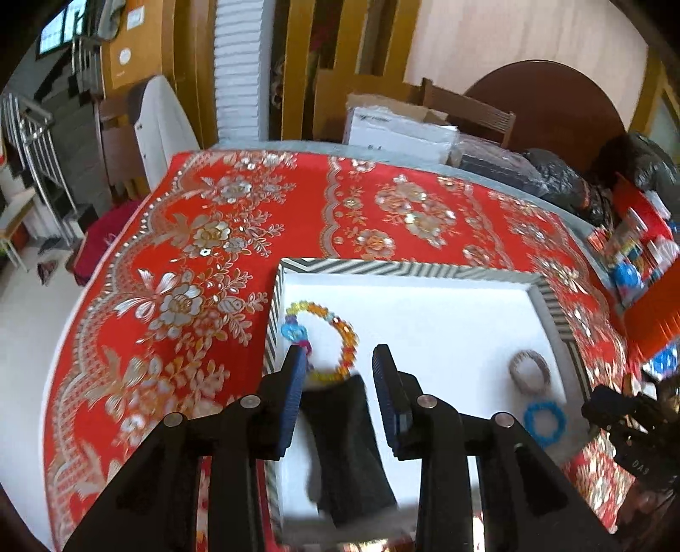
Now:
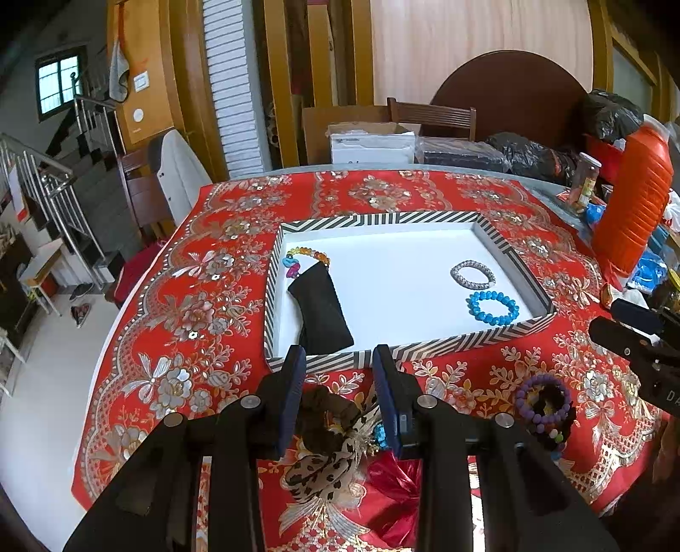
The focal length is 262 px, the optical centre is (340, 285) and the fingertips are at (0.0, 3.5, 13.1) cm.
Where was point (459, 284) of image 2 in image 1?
[516, 387]
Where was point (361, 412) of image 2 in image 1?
out of view
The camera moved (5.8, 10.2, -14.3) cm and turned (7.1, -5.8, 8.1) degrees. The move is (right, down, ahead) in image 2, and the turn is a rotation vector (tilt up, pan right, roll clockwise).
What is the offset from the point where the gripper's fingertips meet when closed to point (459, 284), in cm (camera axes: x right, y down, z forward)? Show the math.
In image 1: (516, 387)
Lens distortion: too large to triangulate
Estimated depth ≈ 31.9 cm
Right of the camera ≈ 15.6 cm
Down from the camera ≈ -0.1 cm
From the fingertips = (right, down, depth) − fingertips = (15.6, -0.1, 31.9) − (0.0, 3.5, 13.1) = (15.6, -3.6, 18.8) cm
Would closing now pinch that exact spot? no
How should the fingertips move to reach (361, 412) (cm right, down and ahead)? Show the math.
In image 1: out of view, so can't triangulate
Estimated depth ≈ 19.9 cm
Right of the camera ≈ 1.7 cm
Down from the camera ≈ 10.6 cm
From the fingertips = (right, down, depth) − fingertips = (1.7, 10.6, 19.9) − (0.0, 3.5, 13.1) = (1.7, 7.1, 6.8) cm
Would closing now pinch that exact spot? no
